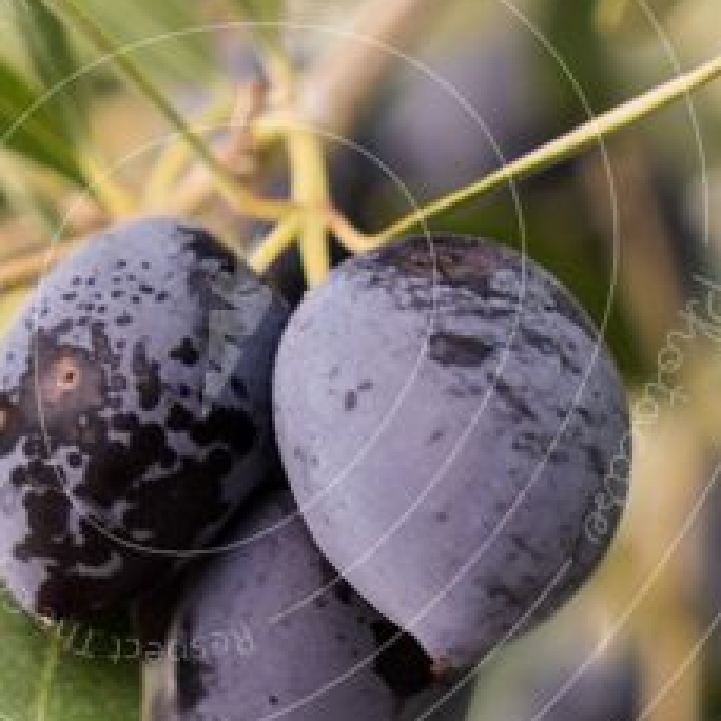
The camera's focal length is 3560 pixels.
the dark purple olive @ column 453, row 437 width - 2 cm
